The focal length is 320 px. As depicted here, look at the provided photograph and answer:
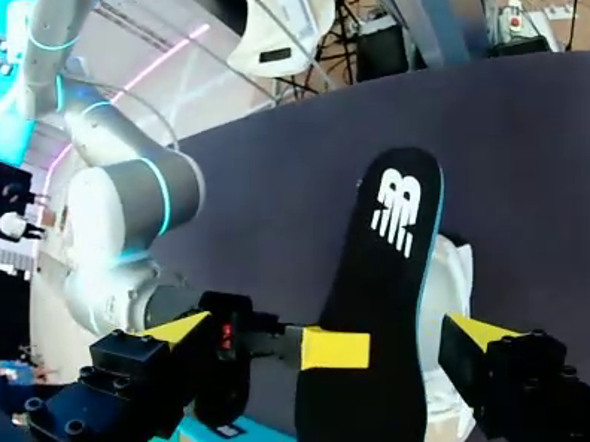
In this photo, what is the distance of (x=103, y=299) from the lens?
26.4 cm

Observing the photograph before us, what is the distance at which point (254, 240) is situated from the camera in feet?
1.977

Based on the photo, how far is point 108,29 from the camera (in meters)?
2.679

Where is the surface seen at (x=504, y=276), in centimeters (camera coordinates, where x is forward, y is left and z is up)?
(33.5, -26.4, -7.6)

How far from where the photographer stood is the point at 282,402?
0.489 m

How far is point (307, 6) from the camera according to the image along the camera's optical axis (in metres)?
1.191

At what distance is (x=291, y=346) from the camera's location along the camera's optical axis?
0.181 meters

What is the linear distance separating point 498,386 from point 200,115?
2.556 metres

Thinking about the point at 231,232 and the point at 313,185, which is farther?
the point at 231,232

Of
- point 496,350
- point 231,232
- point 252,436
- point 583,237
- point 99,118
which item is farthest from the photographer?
point 231,232

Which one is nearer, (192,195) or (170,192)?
(170,192)

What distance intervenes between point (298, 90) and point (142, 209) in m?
1.534

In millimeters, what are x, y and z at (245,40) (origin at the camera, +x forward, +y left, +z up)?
(1357, 266, 875)

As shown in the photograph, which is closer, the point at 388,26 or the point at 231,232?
the point at 231,232

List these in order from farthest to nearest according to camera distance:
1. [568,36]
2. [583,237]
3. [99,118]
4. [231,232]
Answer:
[568,36] → [231,232] → [99,118] → [583,237]

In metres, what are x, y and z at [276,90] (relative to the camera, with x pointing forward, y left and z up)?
(1.827, 0.128, 0.803)

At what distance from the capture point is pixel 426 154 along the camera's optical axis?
19.7cm

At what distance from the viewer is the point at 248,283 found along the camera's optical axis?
0.590 metres

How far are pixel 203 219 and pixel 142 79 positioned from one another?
390.2 centimetres

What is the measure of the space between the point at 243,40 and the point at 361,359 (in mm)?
1560

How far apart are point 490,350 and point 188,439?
81.6 cm

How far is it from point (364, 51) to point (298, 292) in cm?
96.7

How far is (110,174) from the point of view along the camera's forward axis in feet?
0.971
